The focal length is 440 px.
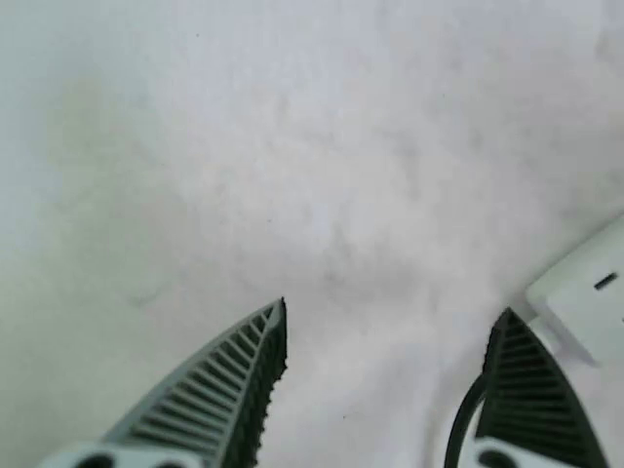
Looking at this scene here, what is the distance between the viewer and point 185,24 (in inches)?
5.92

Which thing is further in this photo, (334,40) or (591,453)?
(334,40)

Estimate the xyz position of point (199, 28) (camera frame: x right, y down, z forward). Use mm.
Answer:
(-35, -67, 150)

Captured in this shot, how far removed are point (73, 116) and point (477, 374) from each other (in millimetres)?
160

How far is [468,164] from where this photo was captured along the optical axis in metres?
0.139

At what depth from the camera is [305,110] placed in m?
0.146

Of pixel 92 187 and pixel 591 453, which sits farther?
pixel 92 187

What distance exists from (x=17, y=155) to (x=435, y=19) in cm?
15.0

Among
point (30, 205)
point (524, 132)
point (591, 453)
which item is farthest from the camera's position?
point (30, 205)

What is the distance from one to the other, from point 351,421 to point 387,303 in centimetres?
4.0

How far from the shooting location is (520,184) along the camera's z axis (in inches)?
5.41

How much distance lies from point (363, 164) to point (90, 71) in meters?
0.100

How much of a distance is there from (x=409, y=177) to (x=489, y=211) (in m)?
0.027

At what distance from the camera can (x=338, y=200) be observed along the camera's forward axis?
14.4 centimetres

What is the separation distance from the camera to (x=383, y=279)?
0.143 metres

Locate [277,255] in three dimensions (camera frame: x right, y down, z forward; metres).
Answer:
(-0.008, 0.009, 0.147)

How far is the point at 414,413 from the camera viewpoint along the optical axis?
5.61 inches

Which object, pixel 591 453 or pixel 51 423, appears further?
pixel 51 423

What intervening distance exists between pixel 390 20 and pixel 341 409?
0.127m

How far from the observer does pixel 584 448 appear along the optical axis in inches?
3.04

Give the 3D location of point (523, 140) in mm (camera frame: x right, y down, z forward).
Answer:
(68, -27, 137)

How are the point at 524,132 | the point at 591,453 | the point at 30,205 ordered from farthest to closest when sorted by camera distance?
the point at 30,205 → the point at 524,132 → the point at 591,453

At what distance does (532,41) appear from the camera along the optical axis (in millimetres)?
137
